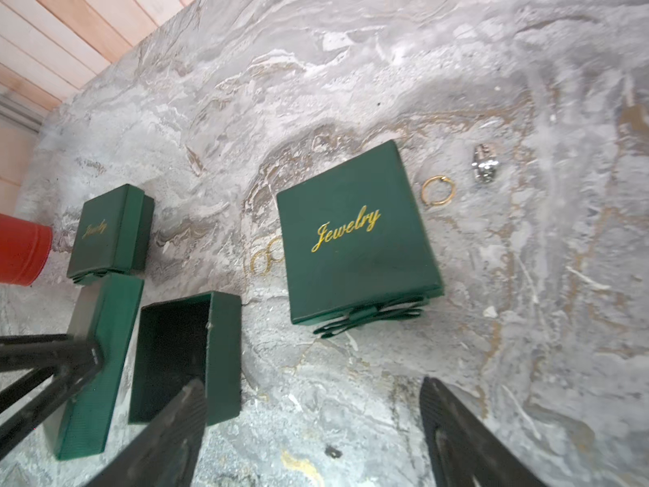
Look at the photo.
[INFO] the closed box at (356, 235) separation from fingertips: 8.6 centimeters
